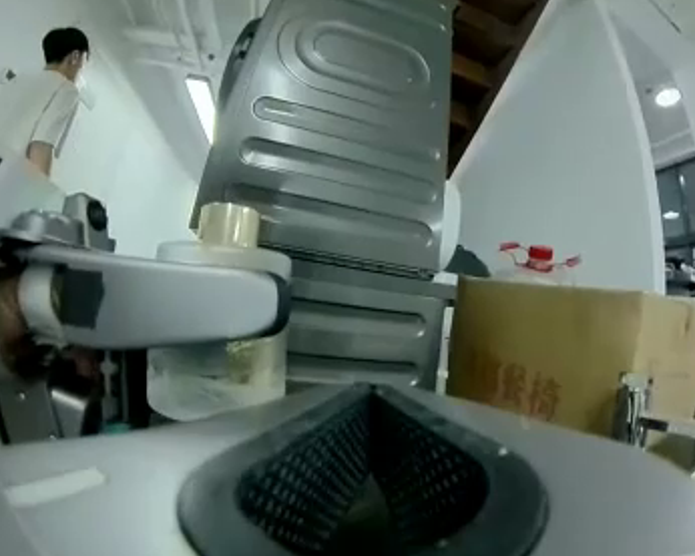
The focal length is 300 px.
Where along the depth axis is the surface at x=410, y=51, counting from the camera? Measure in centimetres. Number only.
58.2

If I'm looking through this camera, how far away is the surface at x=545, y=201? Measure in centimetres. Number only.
116.2

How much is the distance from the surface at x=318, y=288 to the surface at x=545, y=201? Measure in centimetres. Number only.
118.1

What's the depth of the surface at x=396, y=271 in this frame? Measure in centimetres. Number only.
56.3

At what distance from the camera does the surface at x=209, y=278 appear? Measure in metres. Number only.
0.096

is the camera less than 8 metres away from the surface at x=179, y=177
yep

